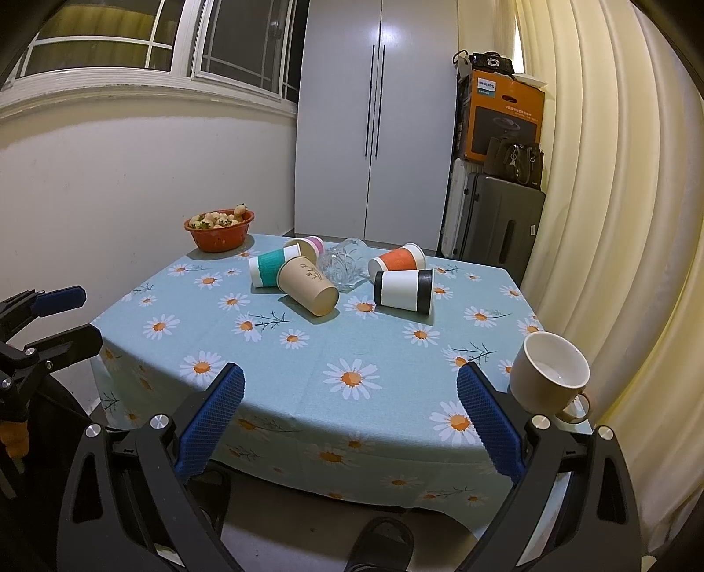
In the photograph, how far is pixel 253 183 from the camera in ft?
4.221

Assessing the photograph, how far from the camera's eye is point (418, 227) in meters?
1.729

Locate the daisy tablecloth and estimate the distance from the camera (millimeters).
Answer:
(352, 347), 351 millimeters

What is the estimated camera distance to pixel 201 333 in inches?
13.73

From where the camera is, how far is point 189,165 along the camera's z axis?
803mm

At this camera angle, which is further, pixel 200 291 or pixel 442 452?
pixel 200 291

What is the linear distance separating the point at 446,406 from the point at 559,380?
0.553 feet

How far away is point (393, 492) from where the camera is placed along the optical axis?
0.980 ft

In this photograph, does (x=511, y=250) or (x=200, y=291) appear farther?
(x=511, y=250)

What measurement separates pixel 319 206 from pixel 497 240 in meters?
1.174

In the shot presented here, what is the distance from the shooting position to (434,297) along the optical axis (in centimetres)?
48.1

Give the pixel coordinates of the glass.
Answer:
(341,262)

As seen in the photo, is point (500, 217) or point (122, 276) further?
point (500, 217)

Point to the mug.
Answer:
[550,378]

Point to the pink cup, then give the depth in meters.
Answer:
(310,244), 0.492 meters

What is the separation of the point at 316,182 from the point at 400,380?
166.0 cm

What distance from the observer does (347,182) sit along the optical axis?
1.670m

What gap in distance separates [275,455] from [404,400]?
19.0 centimetres

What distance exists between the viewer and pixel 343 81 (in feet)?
4.369

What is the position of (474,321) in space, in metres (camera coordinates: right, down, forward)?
(0.210, 0.050, 0.416)

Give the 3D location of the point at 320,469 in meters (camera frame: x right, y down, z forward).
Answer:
(-0.037, 0.233, 0.298)
